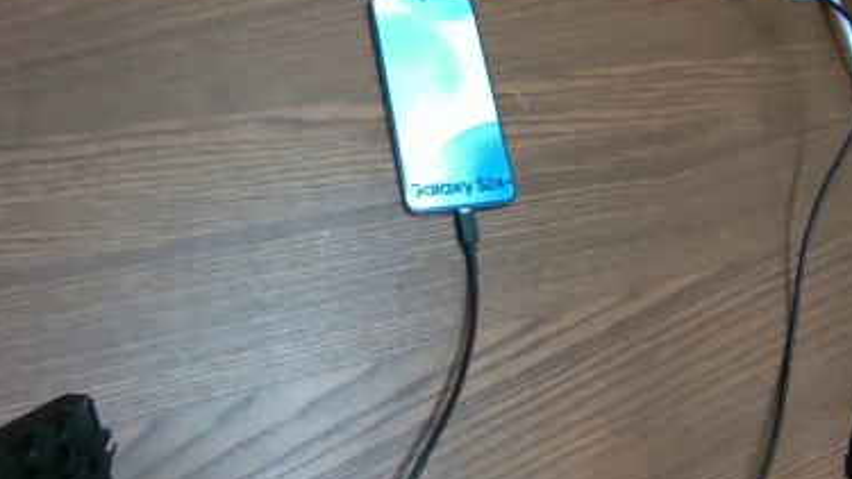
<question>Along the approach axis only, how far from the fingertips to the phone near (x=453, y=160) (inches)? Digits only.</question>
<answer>14.2</answer>
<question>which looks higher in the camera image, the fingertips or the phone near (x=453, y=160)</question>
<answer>the phone near (x=453, y=160)</answer>
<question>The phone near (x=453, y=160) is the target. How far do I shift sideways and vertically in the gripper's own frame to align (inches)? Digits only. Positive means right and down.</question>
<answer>(-0.4, 5.0)</answer>
